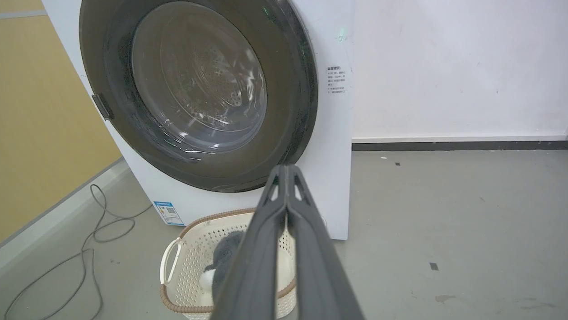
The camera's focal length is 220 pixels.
Hey, which is nearer the camera, the surface at (433, 200) or the surface at (330, 143)?
=> The surface at (330, 143).
whether the surface at (347, 243) is farther from the viewer than the surface at (104, 153)
Reply YES or NO.
=> NO.
Quick one: the surface at (504, 305) or the surface at (518, 166), which is farther out from the camera?
=> The surface at (518, 166).
Along the viewing direction, how far away is the surface at (128, 231)? Measure in m.
=> 0.815 meters.
Distance between the surface at (347, 243) and the surface at (504, 305) please
Measure in m.
=> 0.361 meters.
how far is the surface at (104, 153) from the surface at (128, 231) in real life
Measure in m.
=> 0.504 meters.
